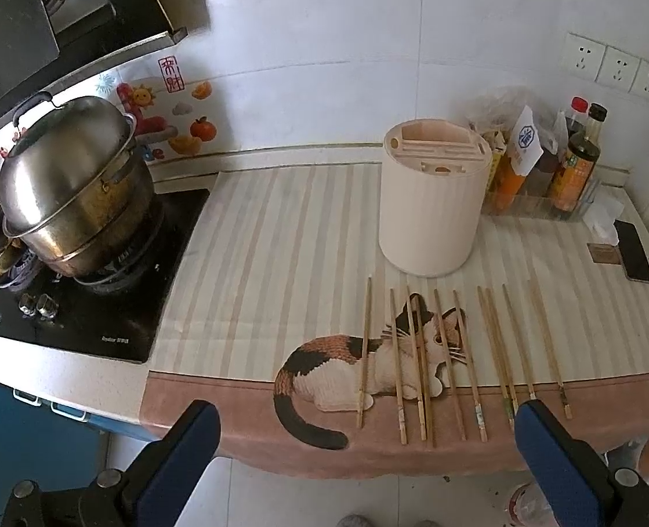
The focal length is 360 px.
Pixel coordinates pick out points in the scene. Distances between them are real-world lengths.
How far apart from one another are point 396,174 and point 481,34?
13.01 inches

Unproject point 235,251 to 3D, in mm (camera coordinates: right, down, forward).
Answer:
(-157, -22, 613)

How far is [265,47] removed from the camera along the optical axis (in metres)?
0.537

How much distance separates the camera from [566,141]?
1.591 feet

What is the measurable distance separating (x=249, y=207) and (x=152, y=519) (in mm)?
645

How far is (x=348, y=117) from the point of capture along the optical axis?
2.127ft

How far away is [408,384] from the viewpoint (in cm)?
43.8

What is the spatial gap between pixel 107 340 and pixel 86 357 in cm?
5.8

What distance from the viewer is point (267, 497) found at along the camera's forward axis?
978 millimetres

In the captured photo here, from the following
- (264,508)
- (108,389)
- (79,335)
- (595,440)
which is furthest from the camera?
(264,508)

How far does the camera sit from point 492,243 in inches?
22.07

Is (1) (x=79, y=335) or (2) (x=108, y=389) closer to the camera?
(2) (x=108, y=389)

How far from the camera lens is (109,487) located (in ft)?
0.209

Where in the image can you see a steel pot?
(68, 189)

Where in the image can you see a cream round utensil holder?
(431, 206)

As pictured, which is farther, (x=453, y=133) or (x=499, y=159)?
(x=499, y=159)

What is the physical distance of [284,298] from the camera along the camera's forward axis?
0.544 m

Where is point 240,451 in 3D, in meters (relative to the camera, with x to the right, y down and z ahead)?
(-0.126, 0.262, 0.444)

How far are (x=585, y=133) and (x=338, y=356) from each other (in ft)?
1.809
